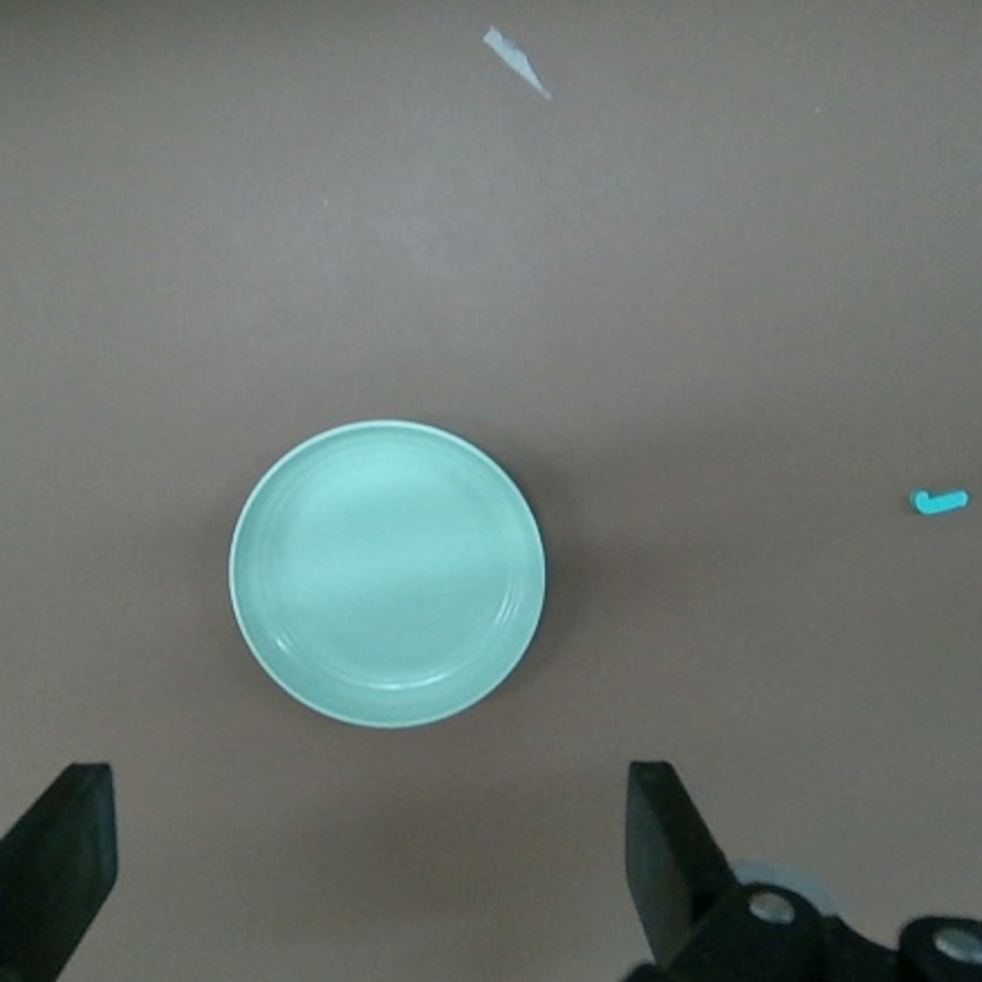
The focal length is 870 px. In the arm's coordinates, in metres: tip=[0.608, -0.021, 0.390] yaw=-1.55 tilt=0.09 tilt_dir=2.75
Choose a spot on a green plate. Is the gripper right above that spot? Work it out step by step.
Green plate: at (388, 561)
Where the gripper would land: (433, 448)
Gap right in the picture ~ -0.032 m
Gap up in the picture ~ -0.074 m
Picture right, in the arm's axes = (cos(yaw), sin(yaw)) = (cos(-1.55), sin(-1.55)) = (0.021, -1.000)
Picture up, in the arm's axes = (-sin(yaw), cos(yaw)) = (1.000, 0.021)
Move = gap right * picture right + gap up * picture up = -0.032 * (0.021, -1.000) + (-0.074) * (1.000, 0.021) = (-0.075, 0.030) m
New position = tip + move = (0.608, -0.021) + (-0.075, 0.030) = (0.533, 0.009) m
Distance to move = sqrt((-0.075)**2 + 0.030**2) = 0.081 m
Lined up (within 0.02 m)? 0.081 >= 0.02, so no
